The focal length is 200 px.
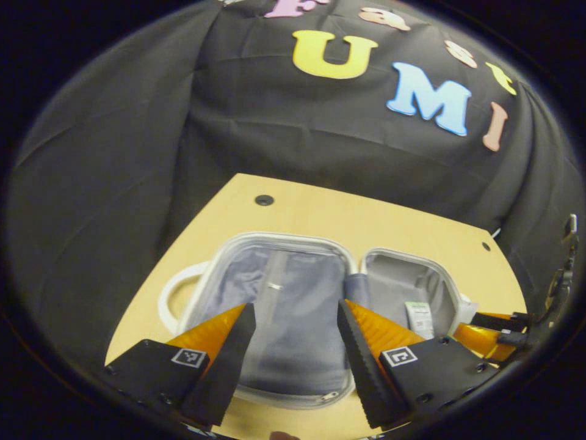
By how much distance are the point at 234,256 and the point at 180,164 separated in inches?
38.23

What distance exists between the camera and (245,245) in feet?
1.073

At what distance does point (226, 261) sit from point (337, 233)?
11.77 inches

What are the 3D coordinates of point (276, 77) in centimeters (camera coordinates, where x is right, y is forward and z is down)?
(-7.5, 61.1, -69.6)

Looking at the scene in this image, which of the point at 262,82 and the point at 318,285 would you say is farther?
the point at 262,82

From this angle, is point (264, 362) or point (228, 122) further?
point (228, 122)

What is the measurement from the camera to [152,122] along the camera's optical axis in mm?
581

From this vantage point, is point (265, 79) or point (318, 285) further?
point (265, 79)

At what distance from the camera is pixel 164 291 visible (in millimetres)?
241

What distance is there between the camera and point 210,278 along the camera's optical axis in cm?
24.8

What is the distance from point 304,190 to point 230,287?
46.4 centimetres

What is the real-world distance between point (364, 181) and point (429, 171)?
333 millimetres

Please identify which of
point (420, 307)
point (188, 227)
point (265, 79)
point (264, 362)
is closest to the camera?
point (264, 362)

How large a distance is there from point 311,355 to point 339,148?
0.816 meters

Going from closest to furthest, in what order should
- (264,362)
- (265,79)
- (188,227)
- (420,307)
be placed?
(264,362)
(420,307)
(188,227)
(265,79)

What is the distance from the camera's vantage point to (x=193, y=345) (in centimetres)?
7.2

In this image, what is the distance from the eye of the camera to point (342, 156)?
0.786 m

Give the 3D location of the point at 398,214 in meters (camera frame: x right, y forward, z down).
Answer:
(0.369, 0.606, -0.021)

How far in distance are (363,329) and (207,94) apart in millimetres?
1118

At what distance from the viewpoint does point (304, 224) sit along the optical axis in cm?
49.7

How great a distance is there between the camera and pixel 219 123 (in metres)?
0.813

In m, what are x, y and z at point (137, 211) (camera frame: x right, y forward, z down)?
(-0.701, 0.659, -0.048)

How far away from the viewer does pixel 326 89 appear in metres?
0.610
